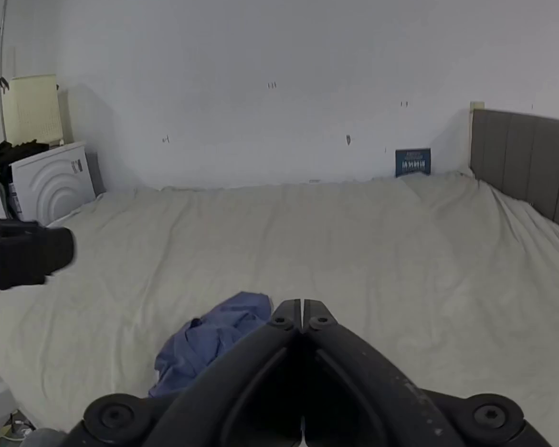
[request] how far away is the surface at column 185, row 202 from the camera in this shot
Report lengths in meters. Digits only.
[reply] 1.11
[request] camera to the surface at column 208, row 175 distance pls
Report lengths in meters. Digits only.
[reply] 1.40
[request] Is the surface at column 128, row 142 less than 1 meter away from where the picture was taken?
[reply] nope
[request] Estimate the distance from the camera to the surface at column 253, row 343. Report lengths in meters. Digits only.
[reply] 0.08
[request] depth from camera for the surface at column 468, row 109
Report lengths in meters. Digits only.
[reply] 0.98
